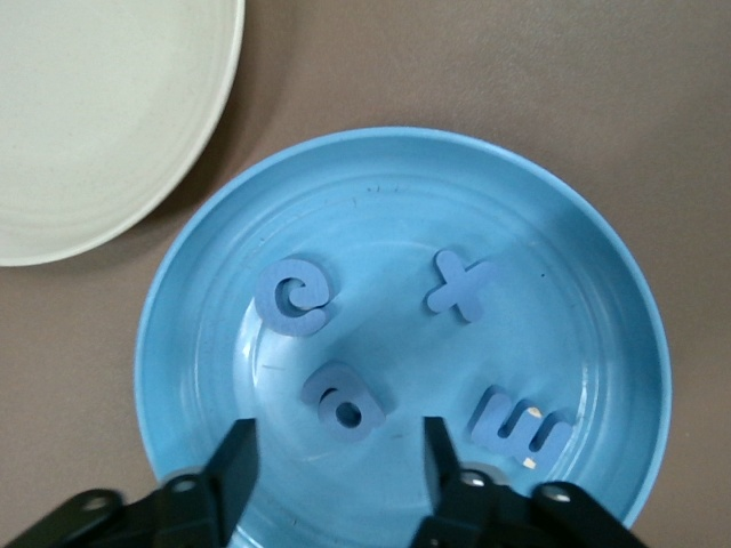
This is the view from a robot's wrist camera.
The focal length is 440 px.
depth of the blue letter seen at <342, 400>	186 millimeters
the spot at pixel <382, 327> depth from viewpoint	185 millimeters
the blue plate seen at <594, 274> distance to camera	162 millimeters
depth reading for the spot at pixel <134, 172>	183 millimeters
